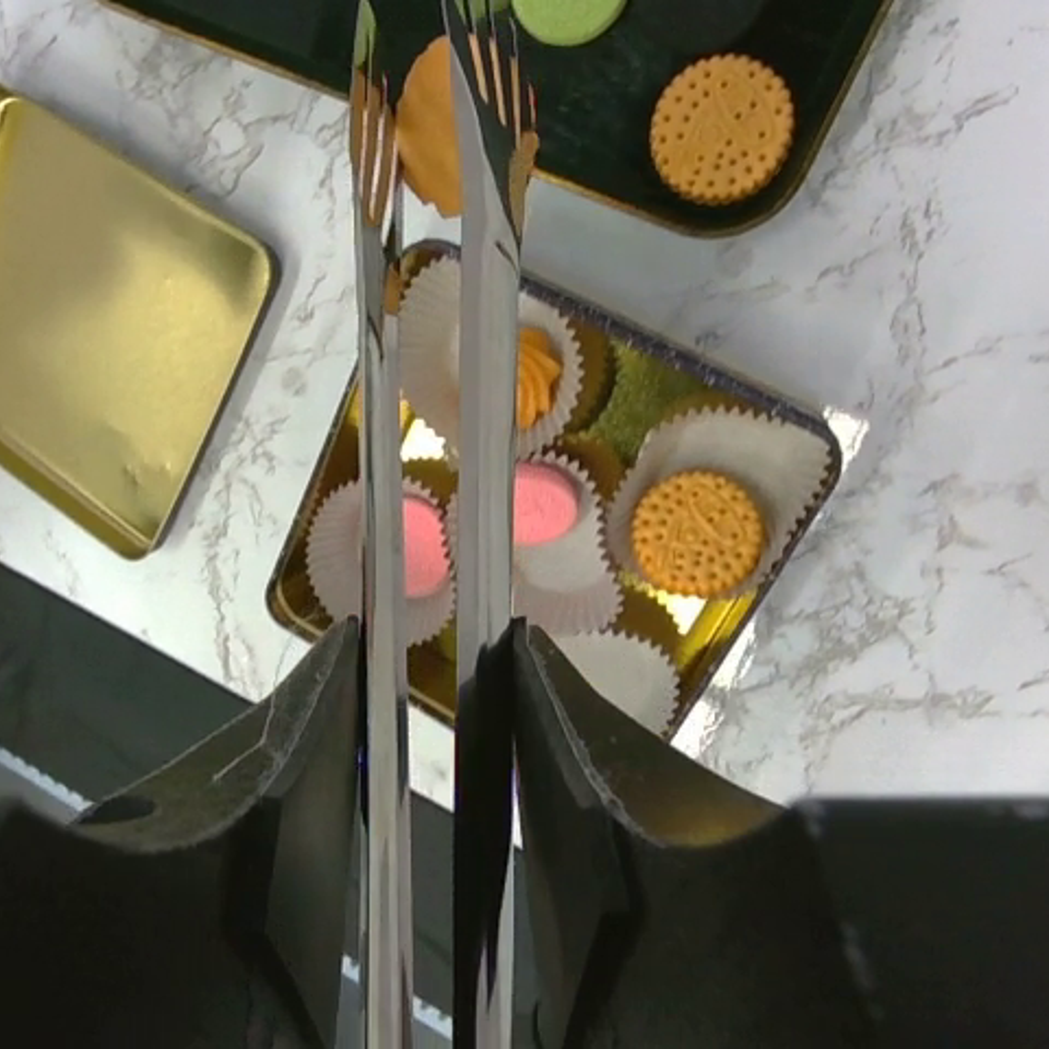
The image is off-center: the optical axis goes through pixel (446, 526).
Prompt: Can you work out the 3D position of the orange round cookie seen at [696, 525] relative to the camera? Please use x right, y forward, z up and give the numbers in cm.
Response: [9.3, 31.8, 0.0]

